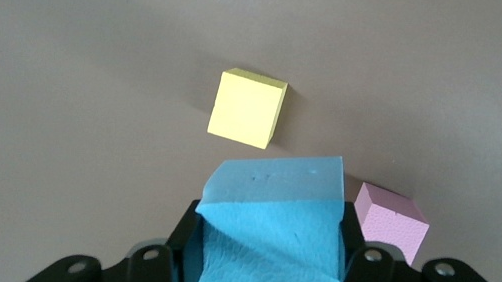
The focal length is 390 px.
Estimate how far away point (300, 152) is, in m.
0.440
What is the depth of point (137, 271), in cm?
10.7
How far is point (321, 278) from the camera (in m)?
0.139
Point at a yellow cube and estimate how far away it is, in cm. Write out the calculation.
Position in the image: (248, 107)
Opposite edges: (215, 98), (278, 117)
Span in the image = √((278 - 215)² + (117 - 98)²) = 66 px
True span ≈ 6.4 cm
Depth = focal length · true span / span in the image = 390 · 6.4 / 66 = 37.8 cm
